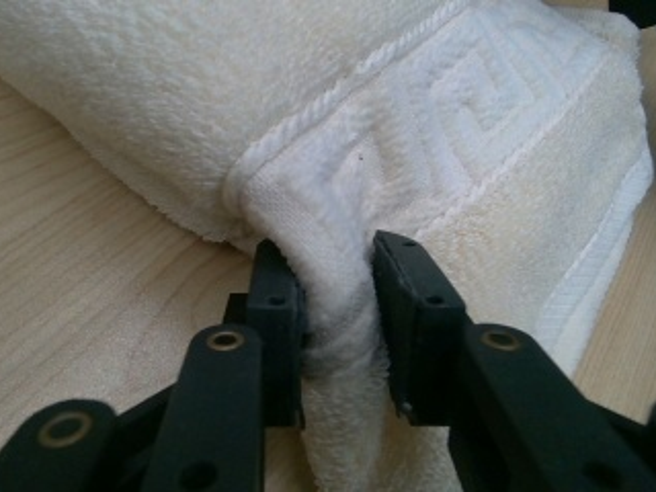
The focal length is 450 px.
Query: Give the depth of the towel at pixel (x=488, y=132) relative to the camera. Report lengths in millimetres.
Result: 120 millimetres
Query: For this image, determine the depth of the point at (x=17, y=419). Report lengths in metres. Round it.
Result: 0.08 metres
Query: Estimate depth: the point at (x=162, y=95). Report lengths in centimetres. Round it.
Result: 8 centimetres
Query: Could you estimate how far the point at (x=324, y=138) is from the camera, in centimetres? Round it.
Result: 9 centimetres
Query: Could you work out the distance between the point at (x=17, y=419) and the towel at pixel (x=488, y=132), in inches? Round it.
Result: 5 inches
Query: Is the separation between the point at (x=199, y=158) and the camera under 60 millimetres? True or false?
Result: false
